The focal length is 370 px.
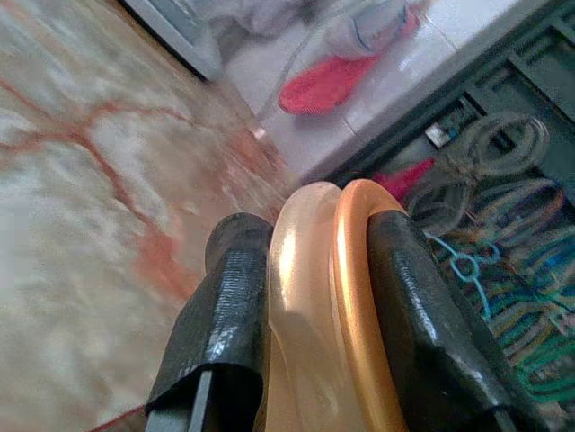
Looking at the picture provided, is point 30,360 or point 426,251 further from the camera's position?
point 30,360

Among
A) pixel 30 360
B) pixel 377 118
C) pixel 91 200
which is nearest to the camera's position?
pixel 30 360

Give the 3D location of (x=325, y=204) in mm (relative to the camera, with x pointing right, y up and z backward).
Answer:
(9, 3, -98)

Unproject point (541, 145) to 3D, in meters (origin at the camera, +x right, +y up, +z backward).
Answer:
(0.536, 0.147, -0.775)

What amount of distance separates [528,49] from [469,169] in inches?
11.63

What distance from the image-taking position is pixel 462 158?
2.645ft

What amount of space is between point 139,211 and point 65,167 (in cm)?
6.1

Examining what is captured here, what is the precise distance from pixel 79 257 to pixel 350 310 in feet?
0.684

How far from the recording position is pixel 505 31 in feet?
2.617

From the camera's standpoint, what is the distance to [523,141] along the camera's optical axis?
783 mm

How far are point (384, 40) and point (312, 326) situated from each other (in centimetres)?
89.1

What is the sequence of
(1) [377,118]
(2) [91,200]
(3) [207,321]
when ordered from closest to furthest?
(3) [207,321] → (2) [91,200] → (1) [377,118]

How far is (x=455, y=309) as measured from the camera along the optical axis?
0.062 metres

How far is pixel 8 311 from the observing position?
175mm

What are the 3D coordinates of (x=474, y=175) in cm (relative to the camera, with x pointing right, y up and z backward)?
(40.3, 8.4, -79.4)

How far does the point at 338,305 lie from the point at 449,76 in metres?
0.887

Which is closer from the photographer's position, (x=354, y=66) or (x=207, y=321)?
(x=207, y=321)

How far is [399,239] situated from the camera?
0.258 feet

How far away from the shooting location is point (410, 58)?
0.834m

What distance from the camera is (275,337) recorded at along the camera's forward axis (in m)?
0.074

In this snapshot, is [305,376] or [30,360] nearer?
[305,376]

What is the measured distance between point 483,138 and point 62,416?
86.5 centimetres

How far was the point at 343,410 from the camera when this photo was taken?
0.214ft
